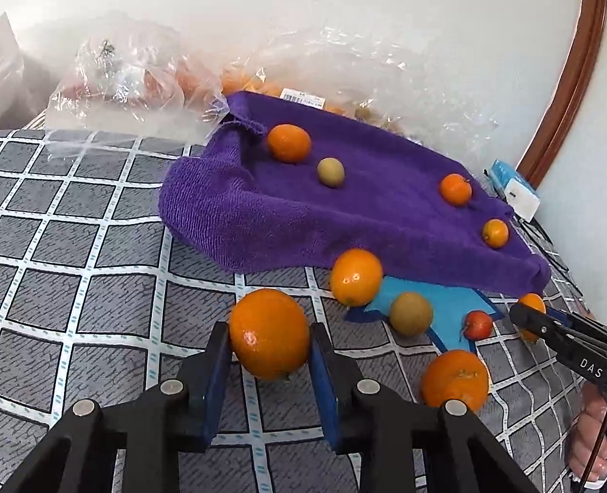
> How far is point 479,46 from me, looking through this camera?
16.0 inches
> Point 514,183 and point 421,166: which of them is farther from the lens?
point 514,183
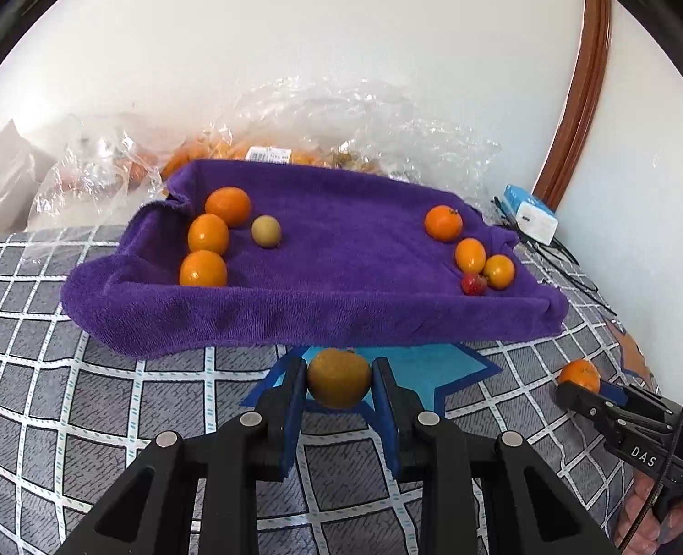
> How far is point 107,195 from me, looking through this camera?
7.8 inches
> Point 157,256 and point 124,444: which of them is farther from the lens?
point 157,256
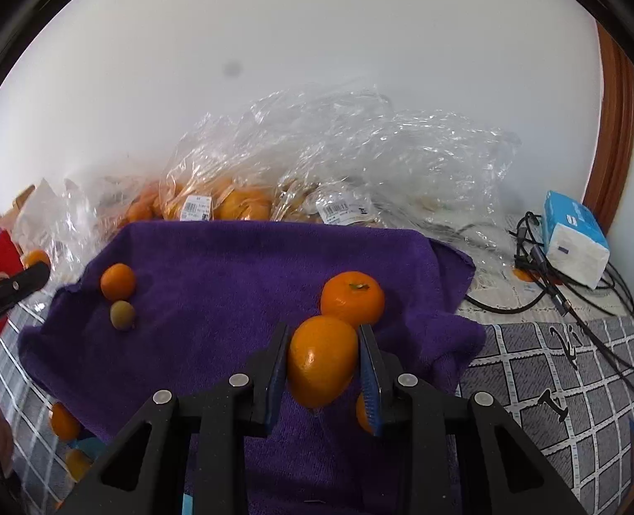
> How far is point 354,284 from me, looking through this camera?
6.2 inches
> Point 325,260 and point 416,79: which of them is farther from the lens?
point 416,79
